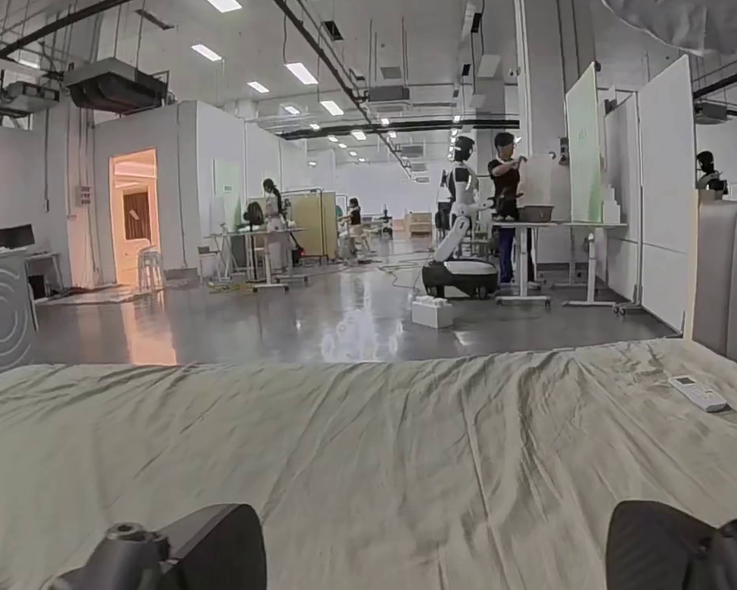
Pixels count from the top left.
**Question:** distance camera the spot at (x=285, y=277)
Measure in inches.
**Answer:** About 243.9 in.

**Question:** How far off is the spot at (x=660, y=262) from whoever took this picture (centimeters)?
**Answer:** About 263.3 cm.

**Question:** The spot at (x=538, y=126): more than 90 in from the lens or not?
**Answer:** Yes.

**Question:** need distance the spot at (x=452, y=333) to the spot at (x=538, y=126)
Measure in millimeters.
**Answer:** About 3804 mm.

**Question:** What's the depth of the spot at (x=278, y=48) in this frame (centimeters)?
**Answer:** About 710.7 cm.

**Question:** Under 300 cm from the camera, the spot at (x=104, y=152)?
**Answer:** No.

